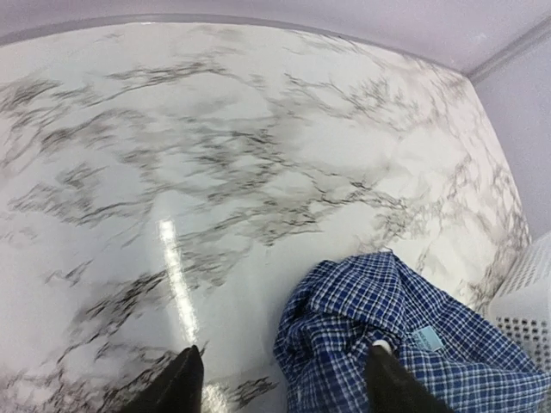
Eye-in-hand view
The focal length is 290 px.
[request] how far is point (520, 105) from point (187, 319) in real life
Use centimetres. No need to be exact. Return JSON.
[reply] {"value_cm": 69}
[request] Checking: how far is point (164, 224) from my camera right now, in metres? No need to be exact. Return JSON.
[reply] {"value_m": 0.18}
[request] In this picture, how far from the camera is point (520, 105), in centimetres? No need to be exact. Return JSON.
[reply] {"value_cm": 44}
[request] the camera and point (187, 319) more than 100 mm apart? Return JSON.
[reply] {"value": true}
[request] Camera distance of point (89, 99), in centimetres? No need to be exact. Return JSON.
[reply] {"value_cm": 18}
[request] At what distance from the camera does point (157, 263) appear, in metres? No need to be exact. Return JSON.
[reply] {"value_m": 0.17}
